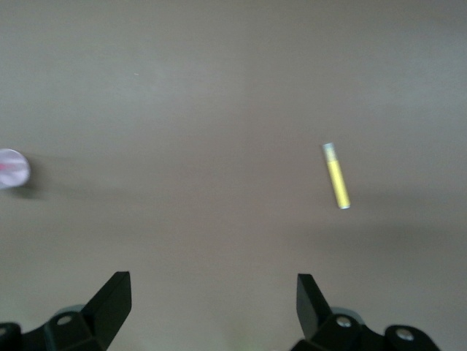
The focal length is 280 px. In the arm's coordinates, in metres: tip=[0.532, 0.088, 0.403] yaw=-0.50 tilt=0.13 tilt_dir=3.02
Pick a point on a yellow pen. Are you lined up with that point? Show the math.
Yellow pen: pixel (328, 148)
Where the gripper would land: (251, 173)
Gap right in the picture ~ 0.148 m
Gap up in the picture ~ 0.049 m
Picture right, in the arm's axes = (cos(yaw), sin(yaw)) = (cos(-0.50), sin(-0.50)) = (0.878, -0.479)
Picture up, in the arm's axes = (-sin(yaw), cos(yaw)) = (0.479, 0.878)
Move = gap right * picture right + gap up * picture up = 0.148 * (0.878, -0.479) + 0.049 * (0.479, 0.878) = (0.153, -0.028) m
Goal = tip + move = (0.532, 0.088) + (0.153, -0.028) = (0.685, 0.060) m
Length of the move = sqrt(0.153**2 + (-0.028)**2) = 0.156 m
Lined up (within 0.02 m)? 0.156 >= 0.02, so no
